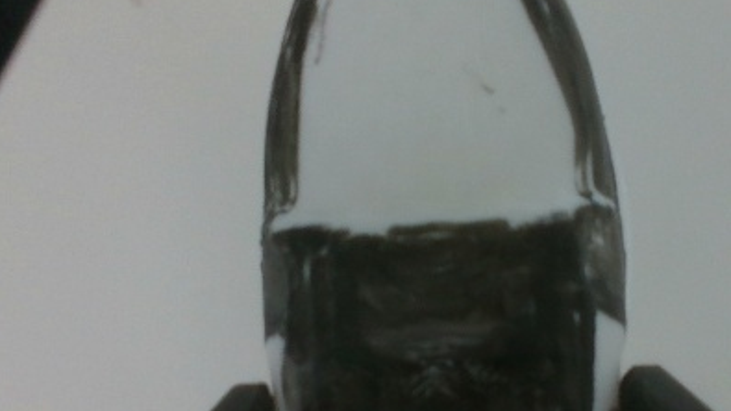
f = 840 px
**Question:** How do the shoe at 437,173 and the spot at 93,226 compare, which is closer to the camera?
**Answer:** the shoe at 437,173

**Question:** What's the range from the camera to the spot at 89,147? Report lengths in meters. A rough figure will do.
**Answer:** 0.19 meters

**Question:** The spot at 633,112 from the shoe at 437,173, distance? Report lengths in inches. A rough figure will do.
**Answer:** 4 inches

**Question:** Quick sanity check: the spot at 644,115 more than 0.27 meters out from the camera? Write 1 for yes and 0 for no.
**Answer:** 0

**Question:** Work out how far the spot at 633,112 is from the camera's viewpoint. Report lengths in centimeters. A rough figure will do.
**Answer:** 17 centimeters

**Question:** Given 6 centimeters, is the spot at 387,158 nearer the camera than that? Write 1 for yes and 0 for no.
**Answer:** 0

